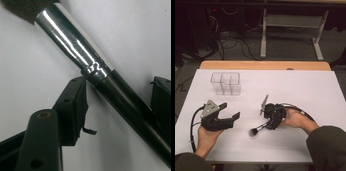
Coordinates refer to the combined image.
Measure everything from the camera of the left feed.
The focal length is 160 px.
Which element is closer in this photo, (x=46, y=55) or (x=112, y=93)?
(x=112, y=93)

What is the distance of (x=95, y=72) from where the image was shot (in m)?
0.085

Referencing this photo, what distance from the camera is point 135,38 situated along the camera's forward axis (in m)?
0.099

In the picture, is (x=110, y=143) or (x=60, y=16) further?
(x=110, y=143)

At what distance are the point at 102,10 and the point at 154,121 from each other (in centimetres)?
7.7

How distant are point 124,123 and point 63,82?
0.050m

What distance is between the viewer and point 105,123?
0.107 m

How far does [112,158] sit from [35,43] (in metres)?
0.095

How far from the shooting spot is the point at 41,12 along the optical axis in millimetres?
85

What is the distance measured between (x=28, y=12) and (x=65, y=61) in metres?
0.035

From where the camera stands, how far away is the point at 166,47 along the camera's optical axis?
97 mm

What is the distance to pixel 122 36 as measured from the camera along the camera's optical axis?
10.0 centimetres

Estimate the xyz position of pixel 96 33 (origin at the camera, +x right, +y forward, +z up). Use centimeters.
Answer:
(0.8, 10.2, 3.4)

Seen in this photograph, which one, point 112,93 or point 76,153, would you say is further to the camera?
point 76,153

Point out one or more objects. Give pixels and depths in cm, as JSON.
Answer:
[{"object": "brush", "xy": [124, 103], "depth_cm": 8.5}]

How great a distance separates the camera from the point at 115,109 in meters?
0.090

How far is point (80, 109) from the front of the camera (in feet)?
0.254

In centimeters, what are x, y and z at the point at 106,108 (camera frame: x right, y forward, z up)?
(1.5, 10.6, -1.6)
